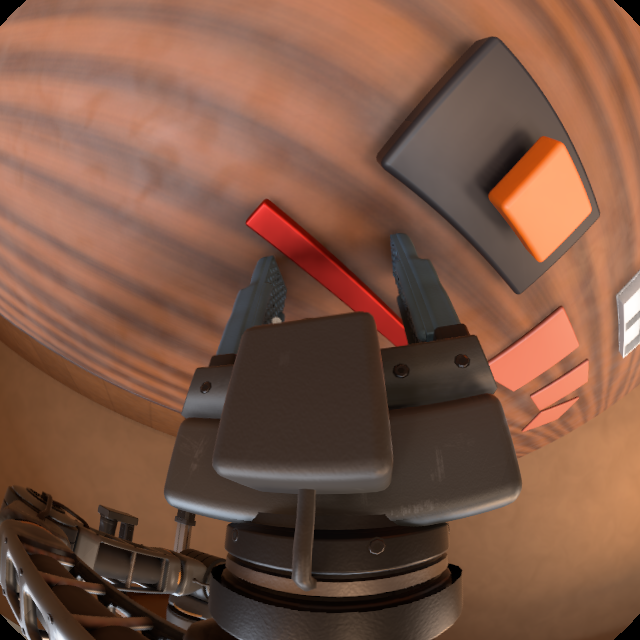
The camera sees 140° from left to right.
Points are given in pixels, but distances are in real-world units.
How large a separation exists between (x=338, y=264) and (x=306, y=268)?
1.9 cm

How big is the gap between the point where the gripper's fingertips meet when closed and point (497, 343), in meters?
0.18

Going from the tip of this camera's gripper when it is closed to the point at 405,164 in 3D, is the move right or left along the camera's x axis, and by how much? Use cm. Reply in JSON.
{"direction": "right", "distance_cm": 2.7}

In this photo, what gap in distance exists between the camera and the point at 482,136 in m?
0.08

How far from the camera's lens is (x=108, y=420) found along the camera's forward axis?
2.62 metres

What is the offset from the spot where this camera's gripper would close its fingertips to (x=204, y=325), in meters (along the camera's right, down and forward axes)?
(-0.103, 0.039, 0.044)

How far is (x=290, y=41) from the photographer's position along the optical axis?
0.07 metres

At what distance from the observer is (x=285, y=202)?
128 millimetres

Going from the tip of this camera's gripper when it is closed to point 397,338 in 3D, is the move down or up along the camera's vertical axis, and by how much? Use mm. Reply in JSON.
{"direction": "down", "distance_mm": 48}

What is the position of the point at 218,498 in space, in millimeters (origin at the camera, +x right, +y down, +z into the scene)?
(-25, 44, 51)

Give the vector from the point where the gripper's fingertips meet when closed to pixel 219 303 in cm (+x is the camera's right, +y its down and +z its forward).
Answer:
(-8.2, 2.2, 2.6)

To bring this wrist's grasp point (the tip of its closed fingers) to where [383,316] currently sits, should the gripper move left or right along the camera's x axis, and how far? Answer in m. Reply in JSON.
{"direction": "right", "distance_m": 0.034}

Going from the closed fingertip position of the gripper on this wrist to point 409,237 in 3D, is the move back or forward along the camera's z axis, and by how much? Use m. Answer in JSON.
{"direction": "back", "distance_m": 0.020}

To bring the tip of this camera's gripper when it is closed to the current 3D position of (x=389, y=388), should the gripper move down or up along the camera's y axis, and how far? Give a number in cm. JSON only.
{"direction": "down", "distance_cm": 5.2}

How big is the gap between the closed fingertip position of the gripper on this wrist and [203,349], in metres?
0.15

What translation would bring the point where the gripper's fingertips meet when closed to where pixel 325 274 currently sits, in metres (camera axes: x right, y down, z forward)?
(-0.006, 0.008, -0.003)

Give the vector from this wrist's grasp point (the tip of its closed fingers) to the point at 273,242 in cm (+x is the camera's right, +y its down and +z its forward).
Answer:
(-3.4, -0.8, -1.8)

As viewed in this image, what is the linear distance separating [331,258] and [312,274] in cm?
1.5

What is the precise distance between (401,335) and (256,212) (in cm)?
13.1

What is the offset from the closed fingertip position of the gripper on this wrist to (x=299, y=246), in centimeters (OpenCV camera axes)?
(-2.0, -0.6, -1.6)
